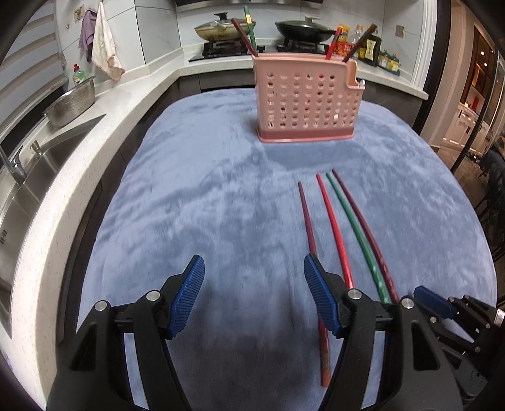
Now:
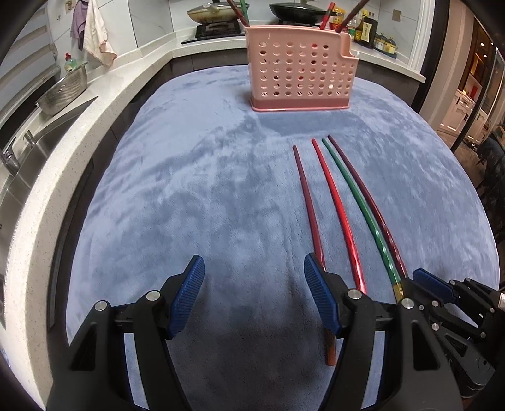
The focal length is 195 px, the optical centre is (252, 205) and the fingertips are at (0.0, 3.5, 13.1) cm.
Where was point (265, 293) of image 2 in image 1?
[269, 325]
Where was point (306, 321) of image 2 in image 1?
[304, 348]
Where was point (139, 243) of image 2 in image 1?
[151, 274]
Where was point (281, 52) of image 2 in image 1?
[288, 83]
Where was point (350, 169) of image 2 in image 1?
[352, 205]
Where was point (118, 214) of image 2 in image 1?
[130, 244]
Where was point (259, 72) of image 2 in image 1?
[266, 103]
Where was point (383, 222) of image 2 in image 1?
[381, 256]
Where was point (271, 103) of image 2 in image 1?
[277, 134]
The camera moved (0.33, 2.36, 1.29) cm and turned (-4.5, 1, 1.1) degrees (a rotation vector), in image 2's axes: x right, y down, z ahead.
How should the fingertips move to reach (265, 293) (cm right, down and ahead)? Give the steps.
Same point in image 1: (269, 325)
Lens distortion: too large to triangulate
Depth by eye ~ 14.7 cm
Right of the camera ~ 1.1 cm
Down from the camera ~ 7.2 cm
From the fingertips = (right, down, depth) - fingertips = (1.1, 7.2, 14.7) - (0.0, 3.5, 13.1) = (1.1, 3.7, 1.6) cm
Between the fingers? no
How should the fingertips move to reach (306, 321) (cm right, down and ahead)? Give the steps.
Same point in image 1: (304, 348)
Lens distortion: too large to triangulate
Depth by eye ~ 13.3 cm
Right of the camera ~ 4.3 cm
Down from the camera ~ 9.4 cm
From the fingertips = (right, down, depth) - fingertips = (4.3, 9.4, 13.3) - (0.0, 3.5, 13.1) = (4.3, 5.9, 0.2) cm
Between the fingers? no
